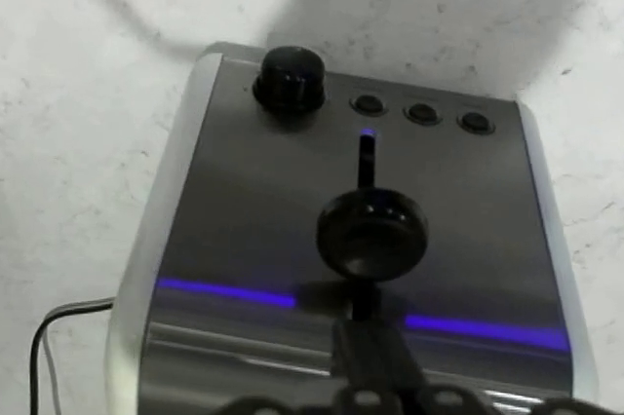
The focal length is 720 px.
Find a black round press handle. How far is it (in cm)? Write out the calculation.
Pixel: (372, 223)
Opposite edges: (317, 235), (427, 235)
Size in the image = 427 − 317 = 110 px
Physical size ≈ 3.1 cm
Depth = focal length × physical size ÷ size in the image = 720 × 3.1 ÷ 110 = 20.3 cm
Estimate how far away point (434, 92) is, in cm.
30.6
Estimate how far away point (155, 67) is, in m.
0.350
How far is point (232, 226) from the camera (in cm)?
24.1
